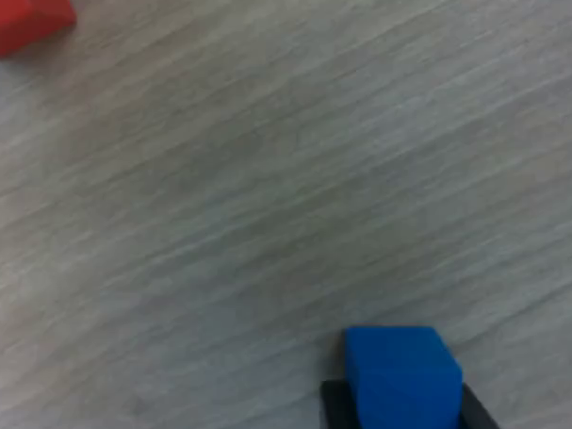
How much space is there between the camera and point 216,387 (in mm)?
171

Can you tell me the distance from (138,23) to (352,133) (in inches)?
2.40

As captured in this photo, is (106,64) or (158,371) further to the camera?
(158,371)

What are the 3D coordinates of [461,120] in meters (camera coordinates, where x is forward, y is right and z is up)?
(0.150, 0.045, 0.024)

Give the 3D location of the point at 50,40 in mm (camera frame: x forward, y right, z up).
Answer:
(146, -59, 44)

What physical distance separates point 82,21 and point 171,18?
0.02 m

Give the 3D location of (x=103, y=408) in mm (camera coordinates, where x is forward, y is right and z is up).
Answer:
(173, -55, -58)

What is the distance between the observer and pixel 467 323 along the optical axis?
16.4cm

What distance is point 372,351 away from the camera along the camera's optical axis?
148 mm

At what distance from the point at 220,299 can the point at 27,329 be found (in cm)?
5.7

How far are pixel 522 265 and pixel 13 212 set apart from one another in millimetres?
140

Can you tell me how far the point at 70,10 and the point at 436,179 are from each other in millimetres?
102

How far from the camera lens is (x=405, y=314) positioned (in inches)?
6.45

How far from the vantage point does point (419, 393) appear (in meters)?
0.14

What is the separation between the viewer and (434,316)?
0.16 meters

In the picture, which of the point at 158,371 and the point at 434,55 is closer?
the point at 434,55

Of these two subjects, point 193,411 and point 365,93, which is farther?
point 193,411

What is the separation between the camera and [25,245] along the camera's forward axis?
0.527 feet

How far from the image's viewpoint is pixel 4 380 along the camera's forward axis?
0.562ft

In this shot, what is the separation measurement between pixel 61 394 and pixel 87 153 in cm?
7.4

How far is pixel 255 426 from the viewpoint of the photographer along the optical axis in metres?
0.17
